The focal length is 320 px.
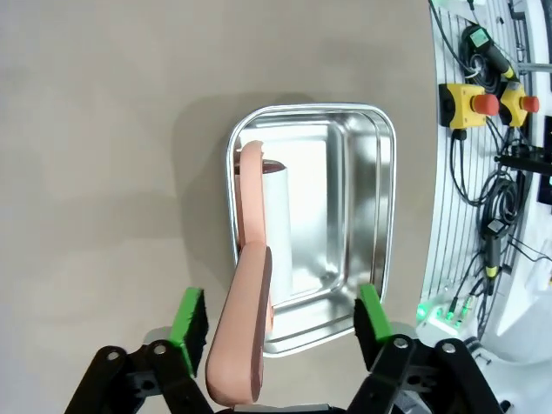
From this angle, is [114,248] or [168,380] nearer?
[168,380]

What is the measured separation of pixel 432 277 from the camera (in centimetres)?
61.0

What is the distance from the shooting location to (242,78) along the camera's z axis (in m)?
0.225

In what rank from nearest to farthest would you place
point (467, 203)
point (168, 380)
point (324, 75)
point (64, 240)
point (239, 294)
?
point (168, 380) → point (239, 294) → point (64, 240) → point (324, 75) → point (467, 203)

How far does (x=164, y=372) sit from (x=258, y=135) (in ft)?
0.619

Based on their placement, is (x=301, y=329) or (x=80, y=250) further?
(x=301, y=329)

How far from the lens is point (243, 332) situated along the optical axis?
11.2 centimetres

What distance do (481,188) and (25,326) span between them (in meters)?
0.807

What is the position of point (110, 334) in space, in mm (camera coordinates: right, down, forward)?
(-144, 110, 233)

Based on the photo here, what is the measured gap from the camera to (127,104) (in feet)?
0.653

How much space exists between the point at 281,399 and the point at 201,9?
0.404 m

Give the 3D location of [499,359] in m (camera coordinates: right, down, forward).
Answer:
(0.442, 0.301, 0.461)

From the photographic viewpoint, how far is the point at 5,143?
167 mm

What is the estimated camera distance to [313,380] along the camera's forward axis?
0.340 m

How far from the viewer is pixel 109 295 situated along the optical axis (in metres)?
0.226

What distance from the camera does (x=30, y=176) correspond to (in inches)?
7.15

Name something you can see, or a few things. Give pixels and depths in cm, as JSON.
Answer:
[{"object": "roller", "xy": [246, 337], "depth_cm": 11.0}]

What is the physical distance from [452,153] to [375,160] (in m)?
0.400
